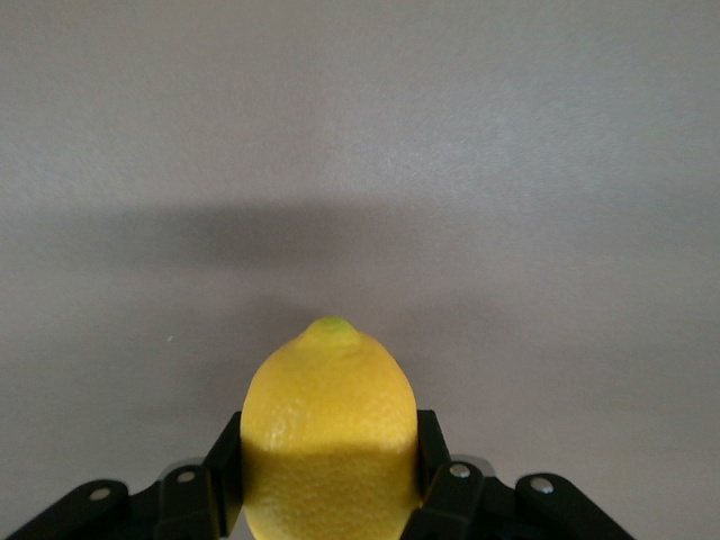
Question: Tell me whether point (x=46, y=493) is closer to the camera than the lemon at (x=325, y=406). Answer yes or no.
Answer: no

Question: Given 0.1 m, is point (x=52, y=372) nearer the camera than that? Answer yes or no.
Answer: no

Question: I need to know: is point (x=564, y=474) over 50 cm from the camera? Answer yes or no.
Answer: no

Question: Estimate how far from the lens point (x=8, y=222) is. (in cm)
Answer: 21 cm

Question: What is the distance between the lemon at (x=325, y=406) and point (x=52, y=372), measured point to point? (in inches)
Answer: 7 in

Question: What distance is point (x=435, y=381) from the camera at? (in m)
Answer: 0.22 m

